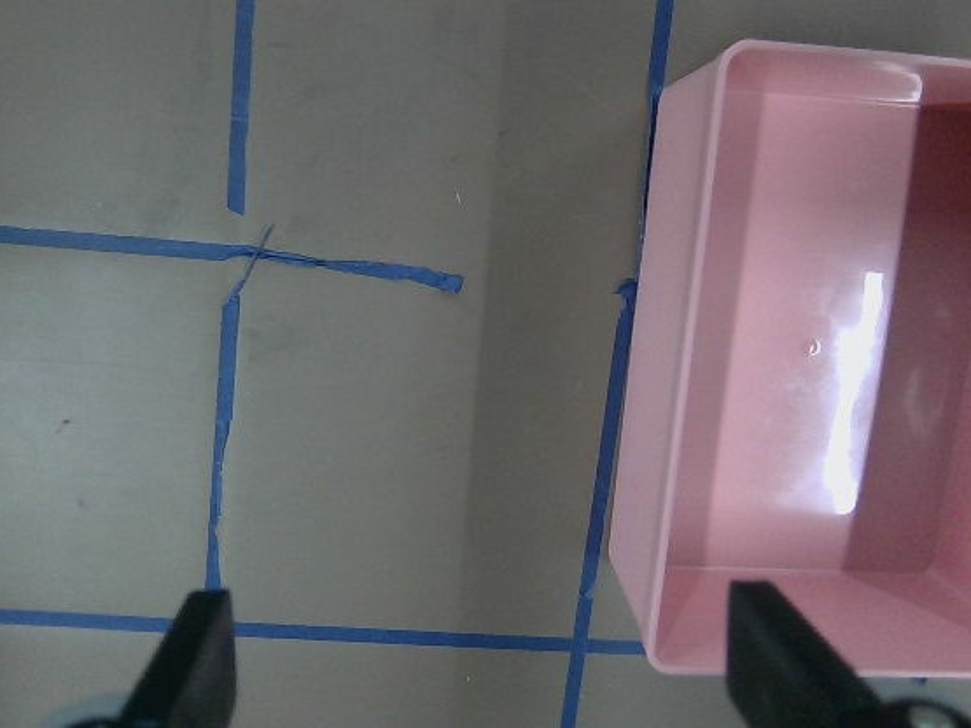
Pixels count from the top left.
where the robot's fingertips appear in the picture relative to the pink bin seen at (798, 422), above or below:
below
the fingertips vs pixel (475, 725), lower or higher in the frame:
higher
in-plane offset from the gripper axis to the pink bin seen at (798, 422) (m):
right by 0.225 / down by 0.048
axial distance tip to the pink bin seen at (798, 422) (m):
0.347
